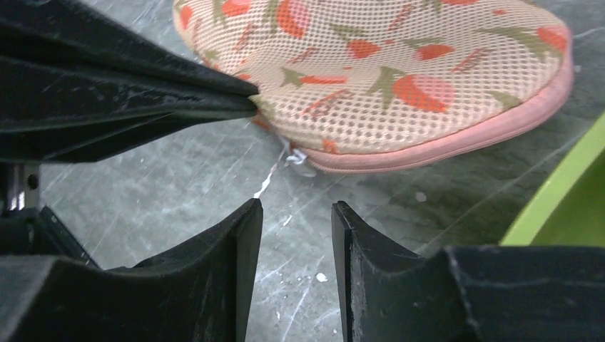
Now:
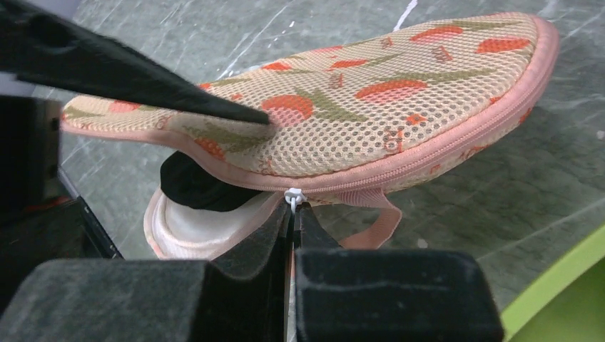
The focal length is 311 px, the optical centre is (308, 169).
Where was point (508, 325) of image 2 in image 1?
[528, 227]
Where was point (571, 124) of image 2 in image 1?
hidden
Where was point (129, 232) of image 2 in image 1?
[103, 236]
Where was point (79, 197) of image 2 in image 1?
[45, 207]
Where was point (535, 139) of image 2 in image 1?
hidden
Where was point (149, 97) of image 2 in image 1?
moved
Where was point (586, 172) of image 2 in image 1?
[569, 104]
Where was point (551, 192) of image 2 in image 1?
[540, 127]
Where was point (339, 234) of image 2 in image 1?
[334, 201]
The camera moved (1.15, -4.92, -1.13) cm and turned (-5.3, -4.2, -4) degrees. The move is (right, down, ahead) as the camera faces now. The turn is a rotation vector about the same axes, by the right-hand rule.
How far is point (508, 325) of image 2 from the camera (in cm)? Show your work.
Same point in image 1: (528, 227)
Lens distortion: small
Corrected for the turn = (528, 227) rotated by (5.3, 4.2, 4) degrees = (556, 217)
Parallax in y = 217 − 325 = -108 px
Pixels from centre = 217 − 169 = 48 px
Depth = (focal length × move down − pixels from centre × move ahead) / parallax = (311 × (-4.92) − 48 × (-1.13)) / (-108) = (-1530.12 − (-54.24)) / (-108) = -1475.88 / (-108) = 13.7 cm
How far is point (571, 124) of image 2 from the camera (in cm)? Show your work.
Same point in image 1: hidden, so can't triangulate
Depth ≈ 20.0 cm
